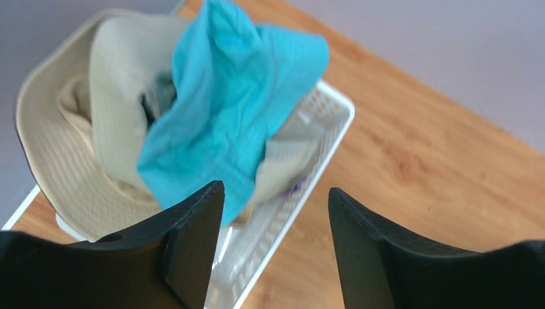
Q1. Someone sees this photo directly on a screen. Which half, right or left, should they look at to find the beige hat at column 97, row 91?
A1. left

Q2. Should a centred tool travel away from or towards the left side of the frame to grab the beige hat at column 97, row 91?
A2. towards

